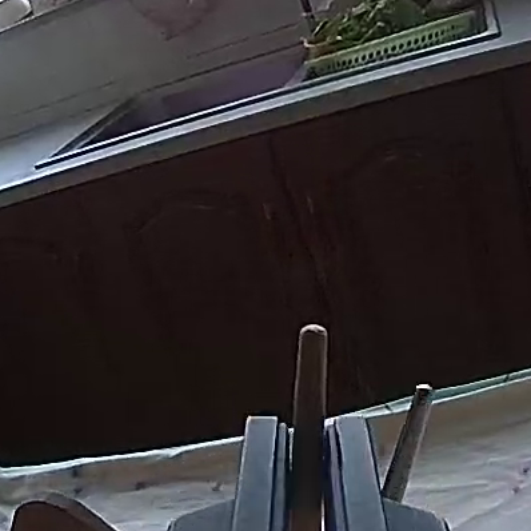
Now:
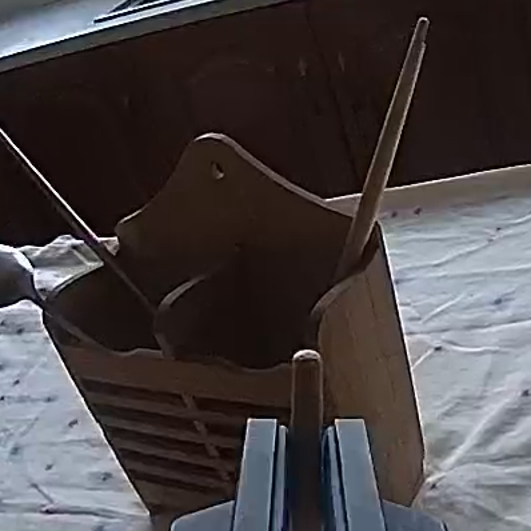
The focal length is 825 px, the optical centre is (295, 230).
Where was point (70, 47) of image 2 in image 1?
[11, 197]
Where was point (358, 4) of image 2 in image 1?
[326, 135]
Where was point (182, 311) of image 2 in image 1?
out of view
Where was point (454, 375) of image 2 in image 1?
out of view
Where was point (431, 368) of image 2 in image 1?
out of view
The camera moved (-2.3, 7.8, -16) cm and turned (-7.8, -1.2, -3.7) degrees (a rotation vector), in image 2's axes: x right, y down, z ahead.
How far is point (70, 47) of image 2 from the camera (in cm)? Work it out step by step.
In image 1: (11, 197)
Lens distortion: too large to triangulate
Estimated depth ≈ 149.3 cm
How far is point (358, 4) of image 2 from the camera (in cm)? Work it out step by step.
In image 1: (326, 135)
Lens distortion: too large to triangulate
Estimated depth ≈ 132.7 cm
